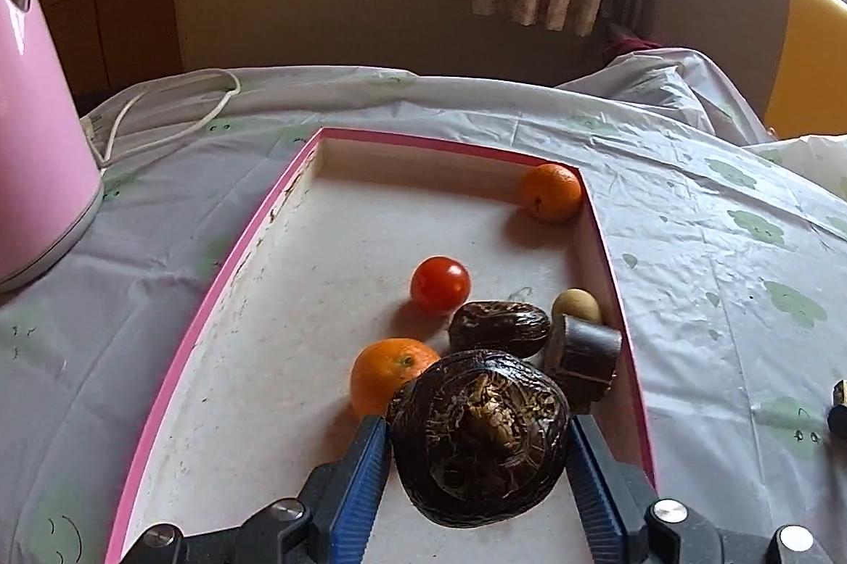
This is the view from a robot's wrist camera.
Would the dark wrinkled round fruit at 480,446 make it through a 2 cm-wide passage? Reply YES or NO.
NO.
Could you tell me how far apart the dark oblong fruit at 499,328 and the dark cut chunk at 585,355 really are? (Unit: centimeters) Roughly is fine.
Looks like 4 cm.
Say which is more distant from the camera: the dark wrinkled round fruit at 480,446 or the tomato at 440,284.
The tomato is further away.
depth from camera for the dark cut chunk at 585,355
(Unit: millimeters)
The dark cut chunk at 585,355 sits about 180 mm away.
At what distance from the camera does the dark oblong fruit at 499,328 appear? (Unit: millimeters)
Depth: 186 mm.
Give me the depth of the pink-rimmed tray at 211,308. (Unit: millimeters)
About 174 mm from the camera.
